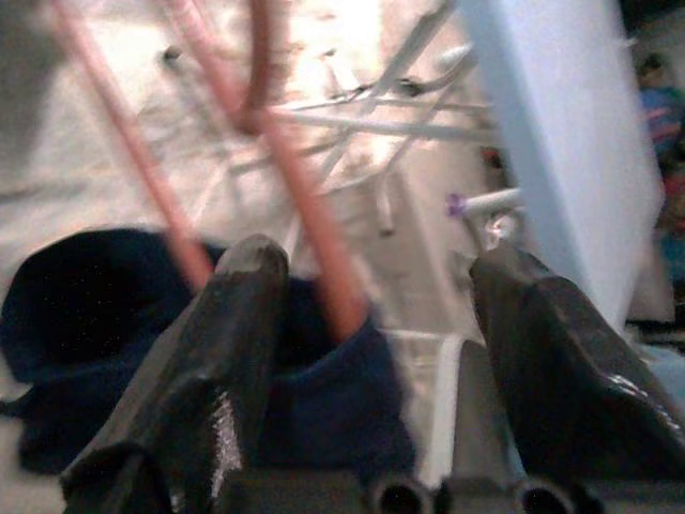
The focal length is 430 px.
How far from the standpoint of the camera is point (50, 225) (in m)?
0.782

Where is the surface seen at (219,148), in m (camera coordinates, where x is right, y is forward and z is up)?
(-0.291, 1.030, 0.248)

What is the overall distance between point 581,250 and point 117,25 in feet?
3.190

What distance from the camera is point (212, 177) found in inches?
39.40

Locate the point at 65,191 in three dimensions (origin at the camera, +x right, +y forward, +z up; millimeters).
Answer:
(-517, 805, 115)

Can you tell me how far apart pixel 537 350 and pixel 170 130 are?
39.66 inches

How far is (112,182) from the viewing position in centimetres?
85.2

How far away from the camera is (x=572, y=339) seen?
0.063m

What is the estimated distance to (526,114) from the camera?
1.457 ft

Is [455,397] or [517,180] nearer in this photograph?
[517,180]

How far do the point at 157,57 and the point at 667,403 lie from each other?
1.097 meters

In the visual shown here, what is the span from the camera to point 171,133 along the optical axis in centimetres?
94.6

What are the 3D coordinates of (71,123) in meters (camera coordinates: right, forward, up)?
(-0.520, 0.827, 0.247)

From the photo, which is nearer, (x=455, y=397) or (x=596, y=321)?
(x=596, y=321)

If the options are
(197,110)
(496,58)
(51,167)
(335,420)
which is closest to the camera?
(335,420)

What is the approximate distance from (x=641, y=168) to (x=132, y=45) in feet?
3.578

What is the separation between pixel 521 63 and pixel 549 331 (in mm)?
454

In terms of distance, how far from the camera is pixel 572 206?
0.479m

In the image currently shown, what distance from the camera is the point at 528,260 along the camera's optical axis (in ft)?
0.281

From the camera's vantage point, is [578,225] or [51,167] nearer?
[578,225]

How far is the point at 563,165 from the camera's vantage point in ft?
1.586

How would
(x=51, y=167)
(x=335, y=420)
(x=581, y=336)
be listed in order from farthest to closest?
(x=51, y=167) > (x=335, y=420) > (x=581, y=336)
